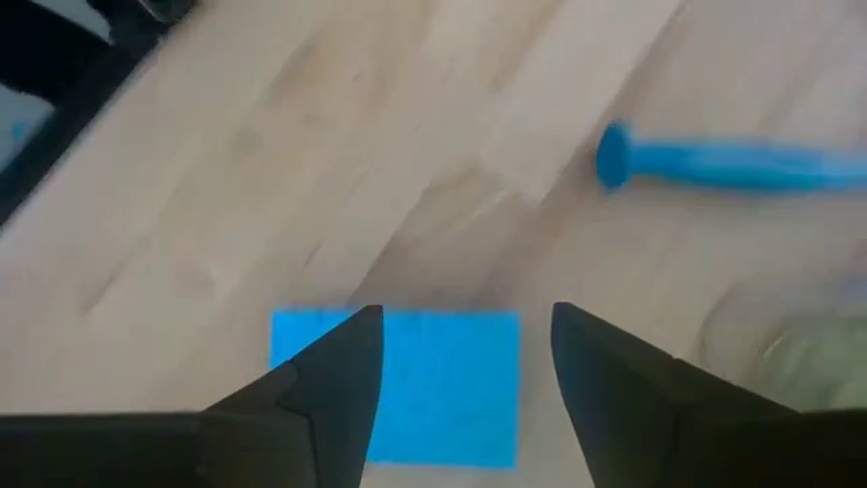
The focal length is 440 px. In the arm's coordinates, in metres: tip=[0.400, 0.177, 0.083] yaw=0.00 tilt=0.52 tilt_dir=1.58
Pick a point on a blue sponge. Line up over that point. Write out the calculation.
Blue sponge: at (447, 414)
Where the gripper would land: (456, 320)
Gap right in the picture ≈ -0.003 m
Gap up in the picture ≈ -0.038 m
Picture right, in the arm's axes = (cos(yaw), sin(yaw)) = (cos(0.00), sin(0.00)) = (1.000, 0.000)
Picture up, in the arm's axes = (-sin(yaw), cos(yaw)) = (0.000, 1.000)
Move = gap right · picture right + gap up · picture up = -0.003 · (1.000, 0.000) + (-0.038) · (0.000, 1.000) = (-0.003, -0.038) m
Target = tip + move = (0.400, 0.177) + (-0.003, -0.038) = (0.397, 0.139) m
Length of the move = √((-0.003)² + (-0.038)²) = 0.038 m
Already lined up (within 0.02 m)? 0.038 ≥ 0.02, so no
